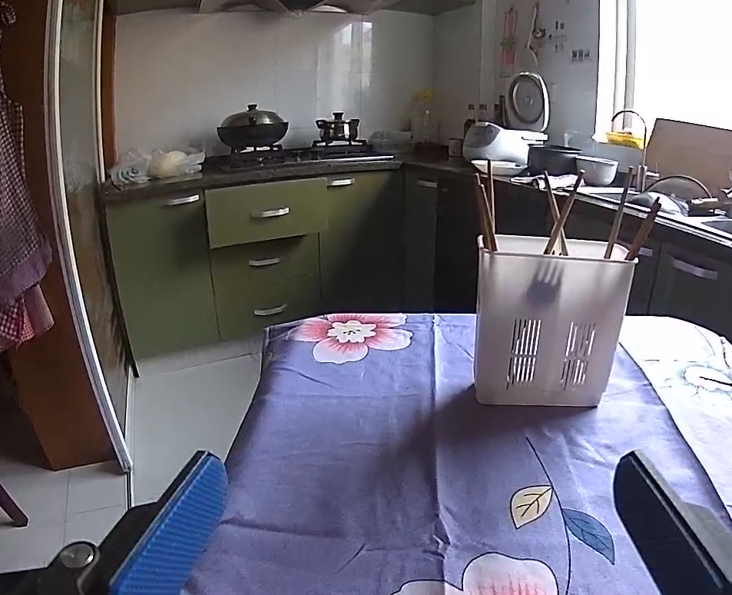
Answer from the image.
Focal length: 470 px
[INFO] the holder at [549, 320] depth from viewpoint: 0.41 m.
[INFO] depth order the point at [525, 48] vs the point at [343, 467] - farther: The point at [525, 48].
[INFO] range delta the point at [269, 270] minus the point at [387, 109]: -0.54 m.
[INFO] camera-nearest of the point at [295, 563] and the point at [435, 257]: The point at [295, 563].
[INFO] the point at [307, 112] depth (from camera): 2.36 m.
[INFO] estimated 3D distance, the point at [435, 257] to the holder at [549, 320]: 1.57 m.
